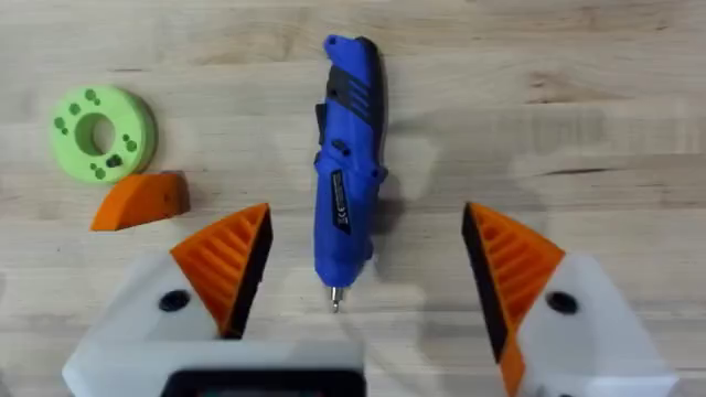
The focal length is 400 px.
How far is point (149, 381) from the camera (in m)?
0.13
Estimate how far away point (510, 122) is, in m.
0.34
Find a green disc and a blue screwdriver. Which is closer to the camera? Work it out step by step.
Green disc: pixel (94, 103), depth ≈ 35.1 cm
Blue screwdriver: pixel (351, 117), depth ≈ 31.7 cm
Depths: 31.7 < 35.1
Closer: blue screwdriver
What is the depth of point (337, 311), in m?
0.37
